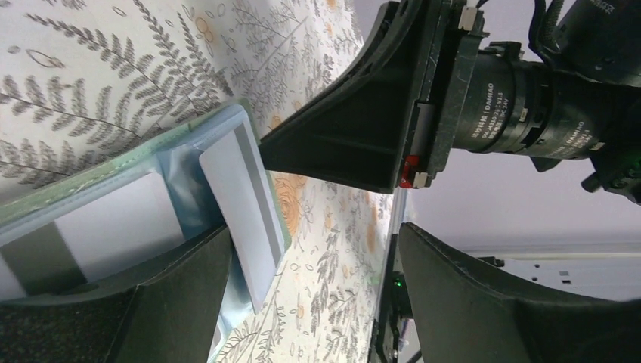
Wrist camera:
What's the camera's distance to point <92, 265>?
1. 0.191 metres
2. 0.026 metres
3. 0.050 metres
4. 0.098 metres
4
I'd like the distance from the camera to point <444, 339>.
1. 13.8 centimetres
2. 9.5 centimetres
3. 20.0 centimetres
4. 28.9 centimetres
2
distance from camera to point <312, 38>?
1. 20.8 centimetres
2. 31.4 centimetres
2
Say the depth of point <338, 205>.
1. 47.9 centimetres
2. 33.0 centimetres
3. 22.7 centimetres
2
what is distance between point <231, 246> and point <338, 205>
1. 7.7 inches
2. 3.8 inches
1
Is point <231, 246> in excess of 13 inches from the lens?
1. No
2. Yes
1
